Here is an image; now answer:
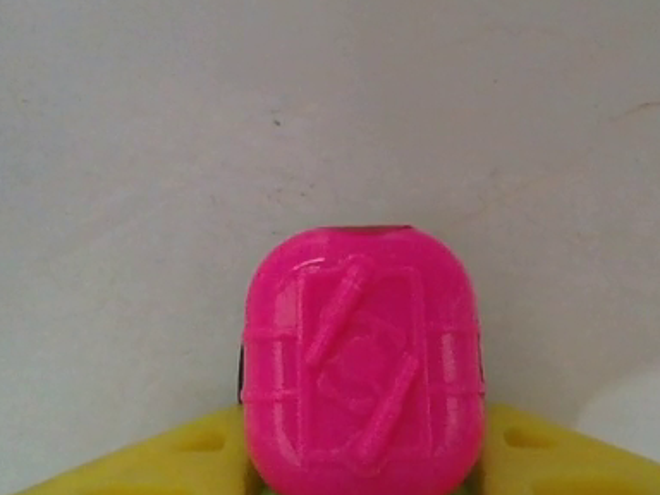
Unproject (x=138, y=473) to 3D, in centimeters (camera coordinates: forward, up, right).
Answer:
(7.5, -2.4, -2.1)

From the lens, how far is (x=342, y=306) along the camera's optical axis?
2.69 inches

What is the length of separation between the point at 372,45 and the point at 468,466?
6.4cm

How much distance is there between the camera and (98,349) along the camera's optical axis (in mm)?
103

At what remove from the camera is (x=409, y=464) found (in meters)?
0.067

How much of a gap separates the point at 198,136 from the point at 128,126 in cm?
1.1

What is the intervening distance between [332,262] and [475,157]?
4.1 cm

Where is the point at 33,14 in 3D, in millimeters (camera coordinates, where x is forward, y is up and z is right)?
(107, 37, -47)

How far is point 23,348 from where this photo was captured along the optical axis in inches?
4.07

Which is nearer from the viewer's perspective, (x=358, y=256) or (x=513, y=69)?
(x=358, y=256)

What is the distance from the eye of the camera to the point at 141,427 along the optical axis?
0.334ft

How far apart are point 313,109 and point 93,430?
0.189ft

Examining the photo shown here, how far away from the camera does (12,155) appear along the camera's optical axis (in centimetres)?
10.5

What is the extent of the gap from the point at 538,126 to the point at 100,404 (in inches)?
3.06

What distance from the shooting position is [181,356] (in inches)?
4.02

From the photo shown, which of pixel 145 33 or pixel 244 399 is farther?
pixel 145 33

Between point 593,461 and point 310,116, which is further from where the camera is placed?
point 310,116

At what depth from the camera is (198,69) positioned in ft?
0.344

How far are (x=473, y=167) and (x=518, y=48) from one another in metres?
0.020

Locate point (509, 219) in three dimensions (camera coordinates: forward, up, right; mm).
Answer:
(101, 4, 27)

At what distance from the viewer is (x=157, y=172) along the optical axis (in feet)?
0.341
